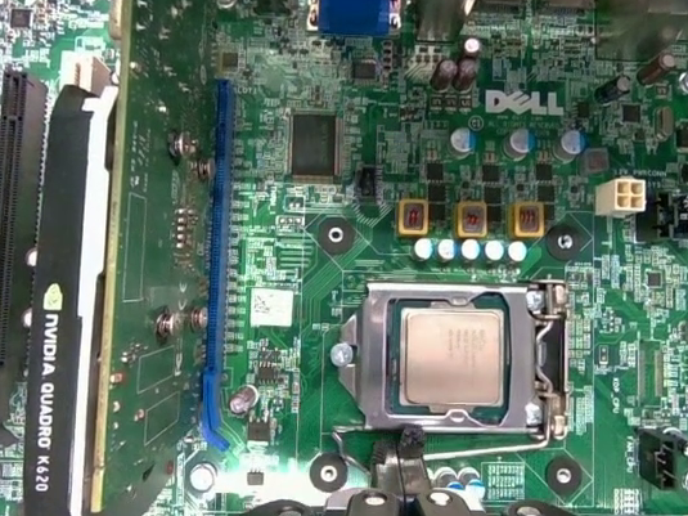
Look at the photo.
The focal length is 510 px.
(1) If you covered the half of the photo that doesn't show the cpu, which half would stay visible, left or right?
Solution: Right.
(2) Suppose the cpu gets flicked horizontally so it crosses the whole picture before leaving. Does it go right or left?
Solution: Left.
